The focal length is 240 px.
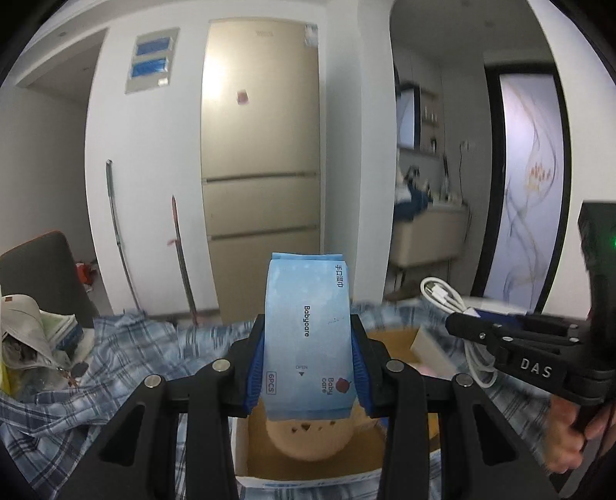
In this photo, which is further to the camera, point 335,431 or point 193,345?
point 193,345

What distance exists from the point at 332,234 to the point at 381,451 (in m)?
1.47

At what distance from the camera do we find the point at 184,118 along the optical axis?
1.11m

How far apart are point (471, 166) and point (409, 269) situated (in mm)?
1126

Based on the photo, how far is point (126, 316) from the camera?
0.976 feet

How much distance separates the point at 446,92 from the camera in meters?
1.54

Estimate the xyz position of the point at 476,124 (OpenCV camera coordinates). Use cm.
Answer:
(143.8, -114.8, 138.5)

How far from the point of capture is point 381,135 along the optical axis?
1.12 m

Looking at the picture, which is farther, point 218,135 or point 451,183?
point 451,183

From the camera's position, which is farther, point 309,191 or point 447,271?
point 447,271

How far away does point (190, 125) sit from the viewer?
1139mm

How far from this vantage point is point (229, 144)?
0.85 meters

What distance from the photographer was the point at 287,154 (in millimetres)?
941

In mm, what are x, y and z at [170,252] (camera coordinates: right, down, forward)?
(-897, -47, 1357)

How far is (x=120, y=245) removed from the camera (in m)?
1.20

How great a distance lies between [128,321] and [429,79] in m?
2.54

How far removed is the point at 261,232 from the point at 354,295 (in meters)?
0.73
